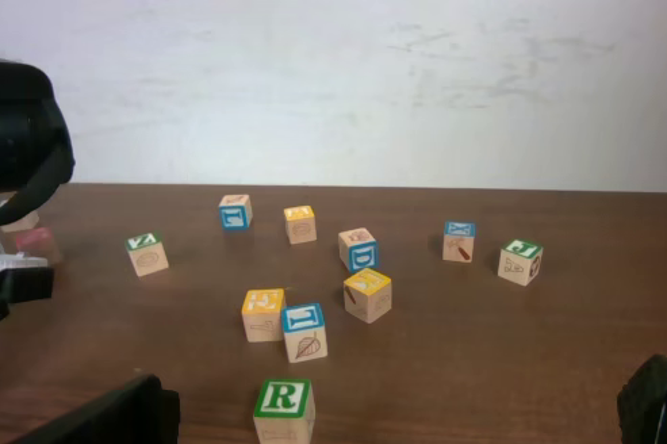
the small cube @ (521, 252) how wide It measures about 3.8 cm.
